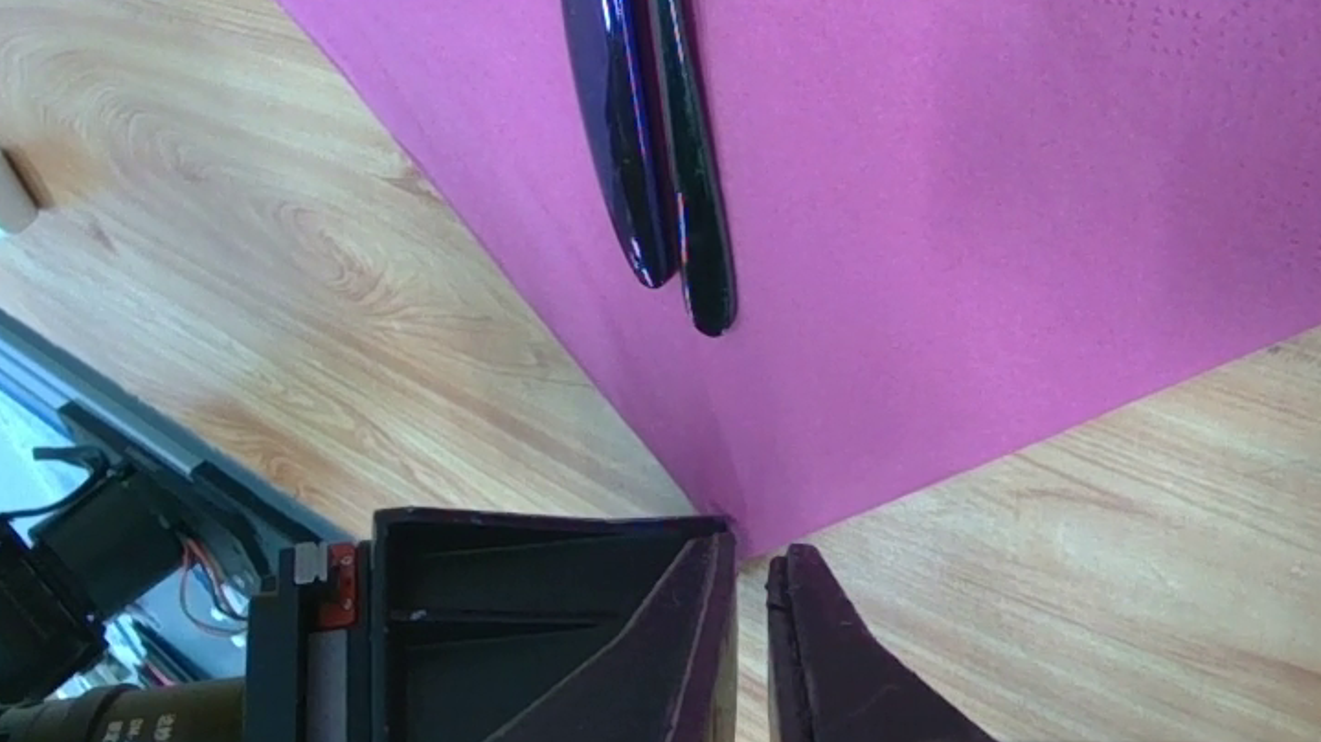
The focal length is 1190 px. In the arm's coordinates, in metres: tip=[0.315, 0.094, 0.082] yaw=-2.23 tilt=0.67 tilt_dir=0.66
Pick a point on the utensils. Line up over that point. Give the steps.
Utensils: pixel (640, 44)
Spot straight below the gripper: (1015, 298)
Gap right in the picture ≈ -0.071 m
Gap up in the picture ≈ 0.027 m
Picture right, in the arm's axes = (cos(yaw), sin(yaw)) = (cos(-2.23), sin(-2.23)) = (-0.612, -0.790)
Picture up, in the arm's axes = (-sin(yaw), cos(yaw)) = (0.790, -0.612)
Move = gap right × picture right + gap up × picture up = -0.071 × (-0.612, -0.790) + 0.027 × (0.790, -0.612) = (0.065, 0.040) m
Target = tip + move = (0.315, 0.094) + (0.065, 0.040) = (0.380, 0.134) m
Length of the move = √(0.065² + 0.040²) = 0.076 m
Lined up before moving (within 0.02 m)? 0.076 ≥ 0.02, so no
